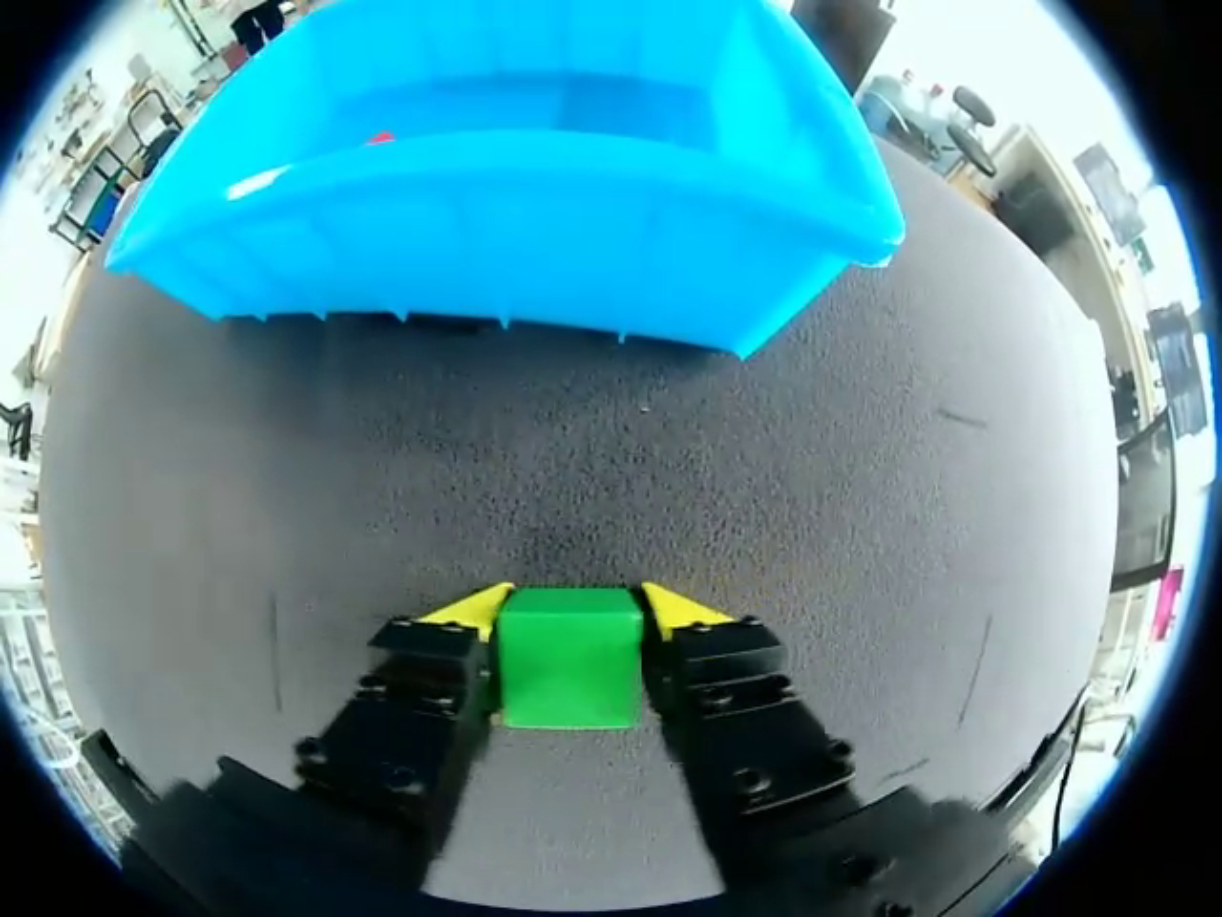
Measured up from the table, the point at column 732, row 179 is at 7 centimetres.
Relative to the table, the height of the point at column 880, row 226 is 7 centimetres.
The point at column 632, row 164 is 7 centimetres above the table.
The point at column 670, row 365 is 0 centimetres above the table.
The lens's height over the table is 11 centimetres.
